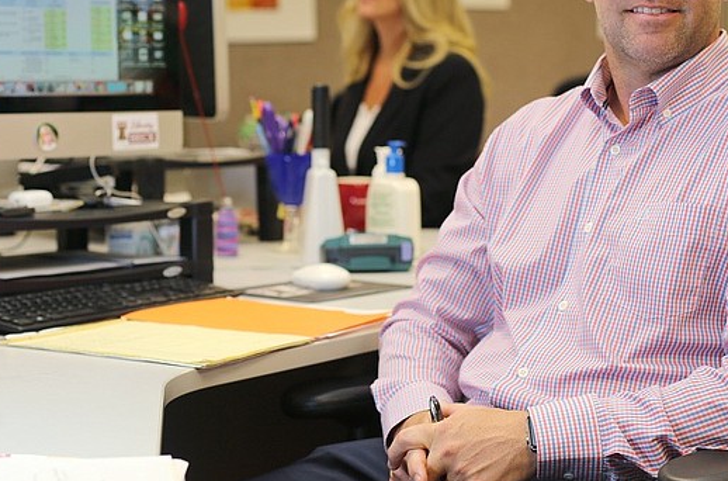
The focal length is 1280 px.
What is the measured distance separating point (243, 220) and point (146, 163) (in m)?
0.39

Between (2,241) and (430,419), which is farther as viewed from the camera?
(2,241)

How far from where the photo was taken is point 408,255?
7.32ft

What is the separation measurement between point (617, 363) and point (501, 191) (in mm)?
352

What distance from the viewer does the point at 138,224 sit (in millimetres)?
2282

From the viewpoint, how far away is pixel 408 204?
232 centimetres

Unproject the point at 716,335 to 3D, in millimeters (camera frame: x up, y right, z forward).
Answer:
(-106, 393, 1433)

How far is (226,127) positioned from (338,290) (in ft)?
8.42

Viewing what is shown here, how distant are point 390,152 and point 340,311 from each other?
61 cm

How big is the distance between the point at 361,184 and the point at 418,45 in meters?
1.06

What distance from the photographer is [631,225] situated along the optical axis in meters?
1.50

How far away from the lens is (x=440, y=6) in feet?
11.4

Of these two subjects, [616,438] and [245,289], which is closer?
[616,438]

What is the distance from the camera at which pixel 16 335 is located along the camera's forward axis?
63.7 inches

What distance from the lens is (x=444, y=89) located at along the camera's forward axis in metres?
3.32

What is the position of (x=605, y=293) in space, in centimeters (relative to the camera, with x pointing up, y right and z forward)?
(-6, 28, 150)

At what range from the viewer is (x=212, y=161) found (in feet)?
8.60

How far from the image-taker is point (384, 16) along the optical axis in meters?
3.47

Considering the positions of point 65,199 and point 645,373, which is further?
point 65,199

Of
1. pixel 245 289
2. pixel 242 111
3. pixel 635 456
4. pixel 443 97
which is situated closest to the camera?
pixel 635 456

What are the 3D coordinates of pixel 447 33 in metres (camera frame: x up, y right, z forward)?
(0.56, 0.23, 3.44)

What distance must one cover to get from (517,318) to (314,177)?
0.80 meters

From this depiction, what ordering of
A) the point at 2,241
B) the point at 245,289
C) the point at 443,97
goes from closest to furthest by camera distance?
1. the point at 245,289
2. the point at 2,241
3. the point at 443,97
